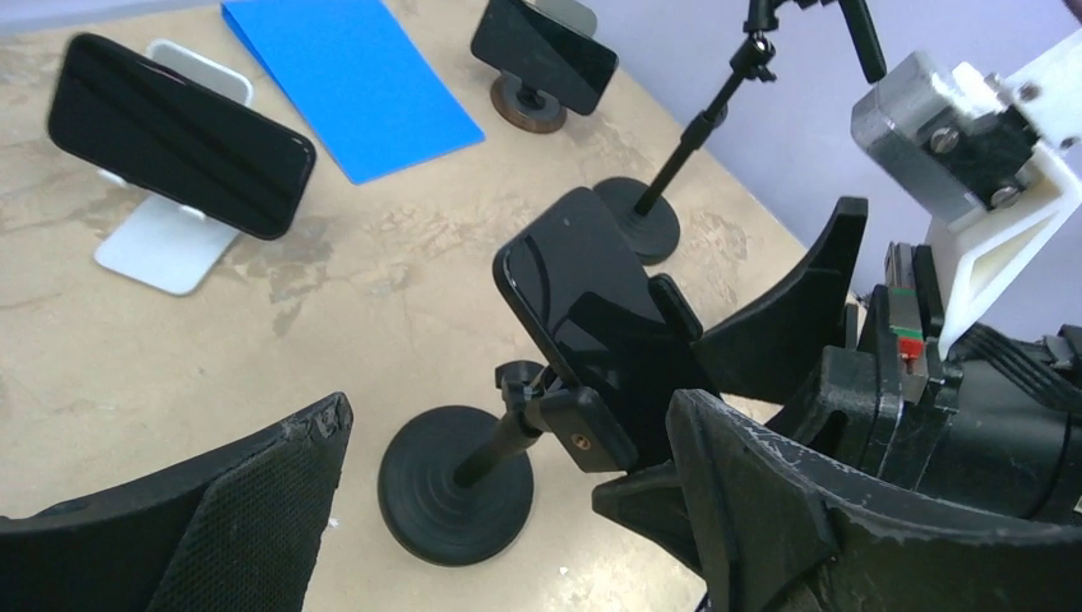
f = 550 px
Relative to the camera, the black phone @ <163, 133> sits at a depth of 13 inches.
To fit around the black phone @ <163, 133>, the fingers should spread 3 inches.
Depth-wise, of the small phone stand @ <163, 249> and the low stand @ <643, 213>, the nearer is the small phone stand.
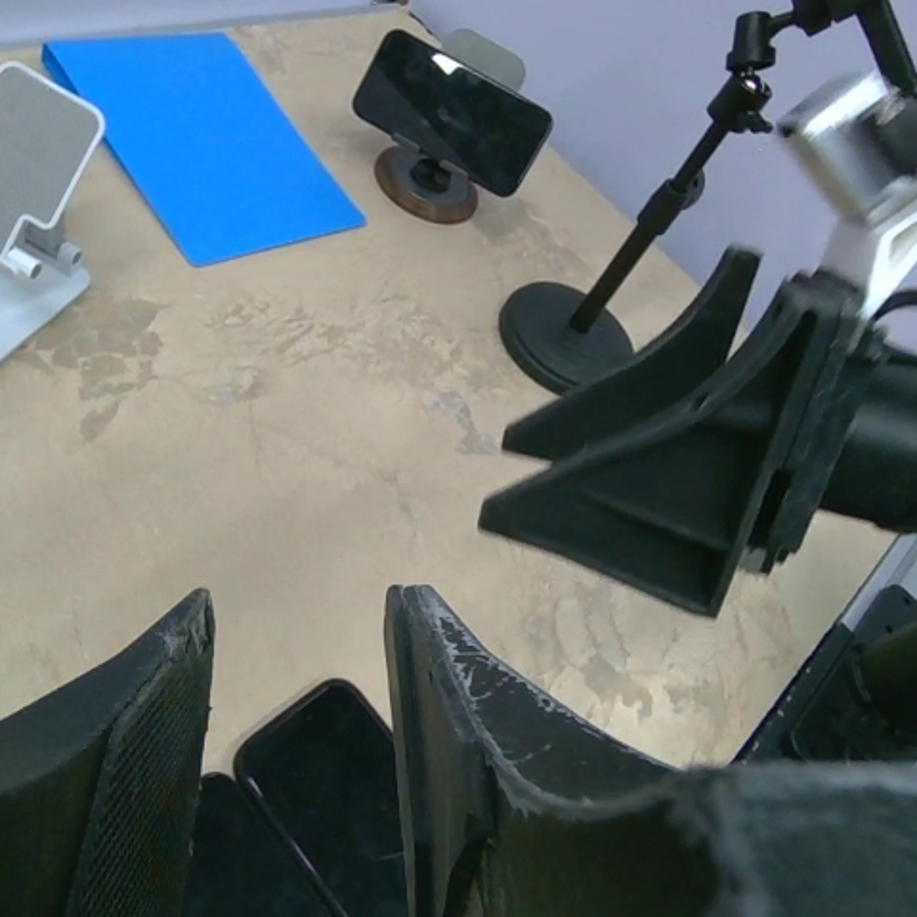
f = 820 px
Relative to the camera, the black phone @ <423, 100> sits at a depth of 24 inches.
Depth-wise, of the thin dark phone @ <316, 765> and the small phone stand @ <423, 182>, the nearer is the thin dark phone.
